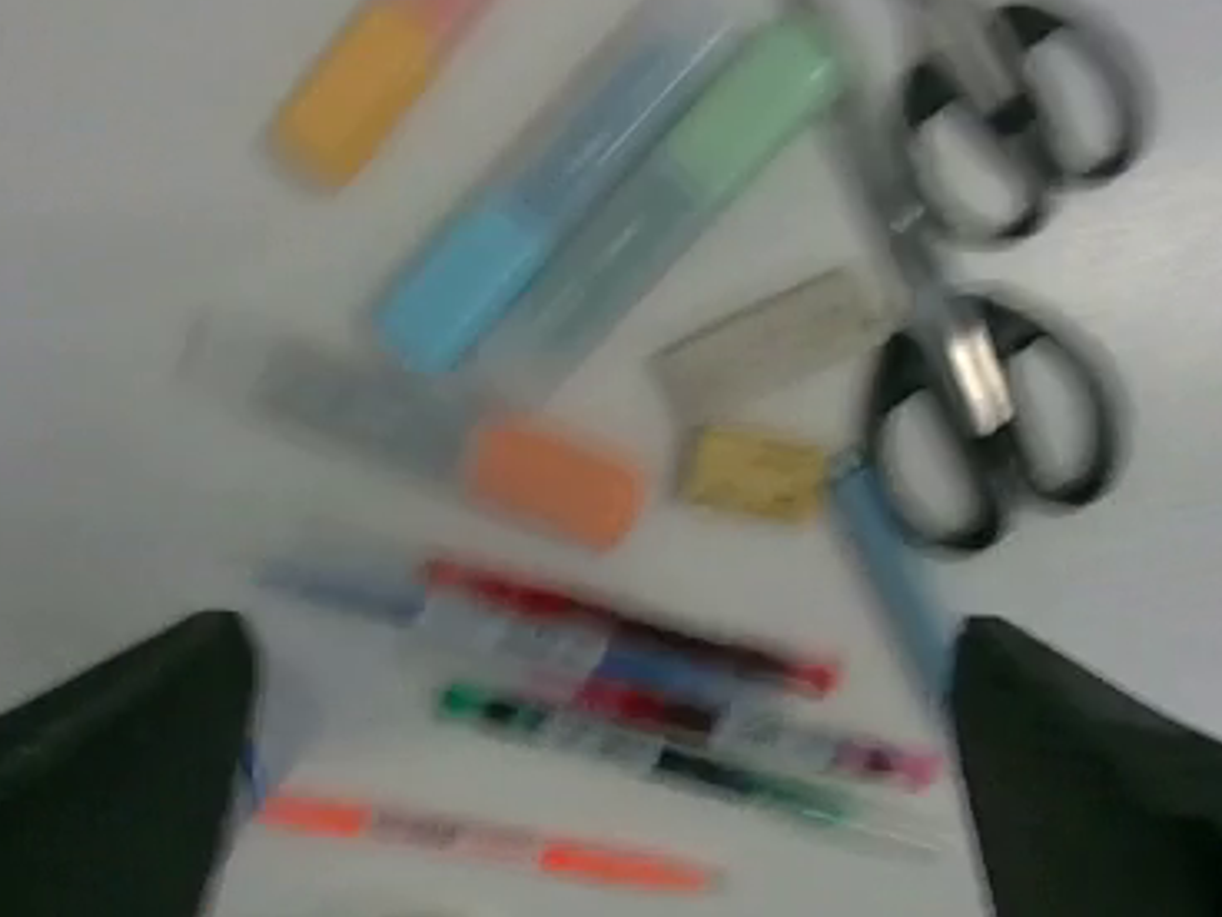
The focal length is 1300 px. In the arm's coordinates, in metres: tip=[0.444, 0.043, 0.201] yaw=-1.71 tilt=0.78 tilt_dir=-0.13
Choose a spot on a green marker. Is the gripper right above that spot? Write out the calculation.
Green marker: at (775, 88)
Where the gripper would land: (634, 488)
Error right in the image ≈ 0.035 m
Error up in the image ≈ 0.097 m
Image right, in the arm's axes = (cos(yaw), sin(yaw)) = (cos(-1.71), sin(-1.71)) = (-0.139, -0.990)
Image up, in the arm's axes = (-sin(yaw), cos(yaw)) = (0.990, -0.139)
Move = error right × image right + error up × image up = 0.035 × (-0.139, -0.990) + 0.097 × (0.990, -0.139) = (0.091, -0.048) m
New position = tip + move = (0.444, 0.043) + (0.091, -0.048) = (0.535, -0.005) m
Distance to move = √(0.091² + (-0.048)²) = 0.103 m
Lined up (within 0.02 m)? 0.103 ≥ 0.02, so no
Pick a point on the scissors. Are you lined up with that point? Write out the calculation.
Scissors: at (981, 48)
Where the gripper would land: (634, 488)
Error right in the image ≈ 0.087 m
Error up in the image ≈ 0.109 m
Image right, in the arm's axes = (cos(yaw), sin(yaw)) = (cos(-1.71), sin(-1.71)) = (-0.139, -0.990)
Image up, in the arm's axes = (-sin(yaw), cos(yaw)) = (0.990, -0.139)
Move = error right × image right + error up × image up = 0.087 × (-0.139, -0.990) + 0.109 × (0.990, -0.139) = (0.096, -0.101) m
New position = tip + move = (0.444, 0.043) + (0.096, -0.101) = (0.540, -0.058) m
Distance to move = √(0.096² + (-0.101)²) = 0.139 m
Lined up (within 0.02 m)? 0.139 ≥ 0.02, so no
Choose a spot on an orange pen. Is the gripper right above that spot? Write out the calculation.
Orange pen: at (293, 812)
Where the gripper would land: (634, 488)
Error right in the image ≈ -0.093 m
Error up in the image ≈ -0.090 m
Image right, in the arm's axes = (cos(yaw), sin(yaw)) = (cos(-1.71), sin(-1.71)) = (-0.139, -0.990)
Image up, in the arm's axes = (-sin(yaw), cos(yaw)) = (0.990, -0.139)
Move = error right × image right + error up × image up = -0.093 × (-0.139, -0.990) + (-0.090) × (0.990, -0.139) = (-0.076, 0.105) m
New position = tip + move = (0.444, 0.043) + (-0.076, 0.105) = (0.368, 0.148) m
Distance to move = √((-0.076)² + 0.105²) = 0.130 m
Lined up (within 0.02 m)? 0.130 ≥ 0.02, so no
